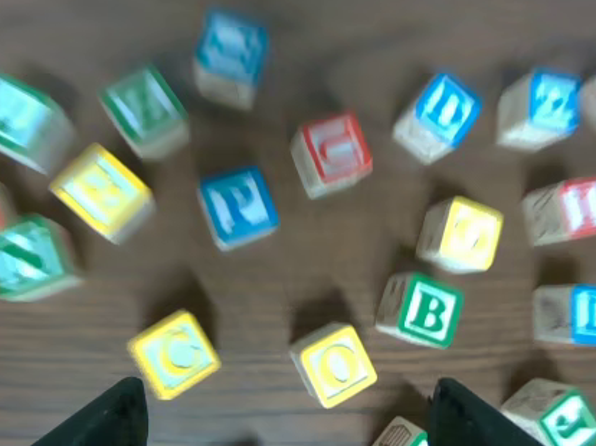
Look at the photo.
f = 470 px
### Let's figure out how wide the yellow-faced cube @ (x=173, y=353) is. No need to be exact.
0.03 metres

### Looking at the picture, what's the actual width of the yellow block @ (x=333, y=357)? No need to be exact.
0.03 metres

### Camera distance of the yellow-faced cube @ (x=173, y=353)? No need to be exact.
0.21 metres

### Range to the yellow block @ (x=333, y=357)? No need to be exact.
0.22 metres

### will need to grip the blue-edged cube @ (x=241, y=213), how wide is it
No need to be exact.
0.03 metres

